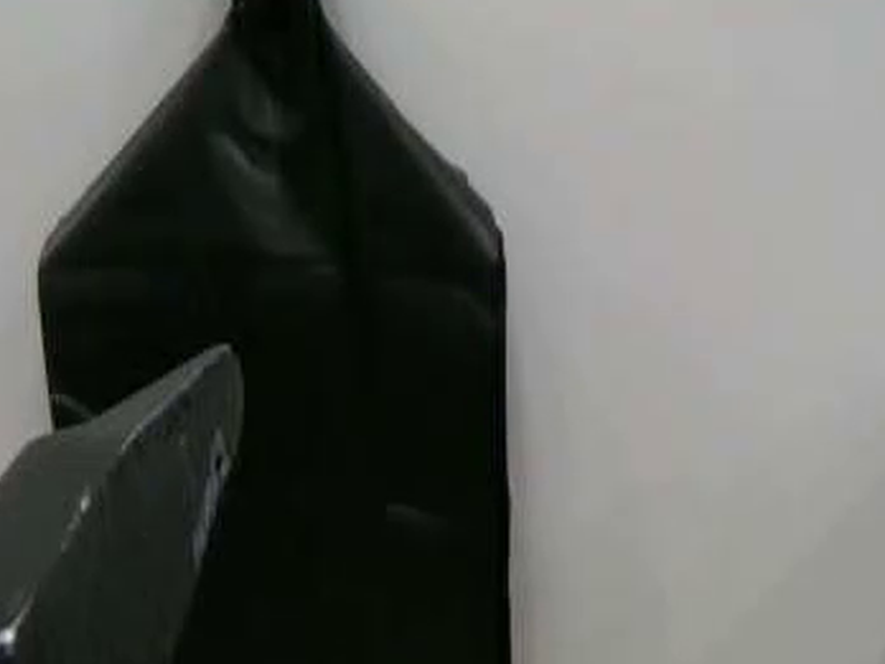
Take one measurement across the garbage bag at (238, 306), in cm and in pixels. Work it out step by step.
Real size: about 29.2 cm
Edge pixels: (42, 309), (504, 303)
Size in the image = sqrt((504 - 42)^2 + (309 - 303)^2) = 462 px
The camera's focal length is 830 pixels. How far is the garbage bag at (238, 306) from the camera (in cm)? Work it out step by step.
Depth = focal length * real size / size in the image = 830 * 29.2 / 462 = 52.5 cm
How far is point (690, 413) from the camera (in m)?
0.57
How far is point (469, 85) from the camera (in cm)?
54.6
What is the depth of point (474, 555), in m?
0.54
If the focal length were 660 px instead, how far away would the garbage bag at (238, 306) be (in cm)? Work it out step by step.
Depth = focal length * real size / size in the image = 660 * 29.2 / 462 = 41.7 cm
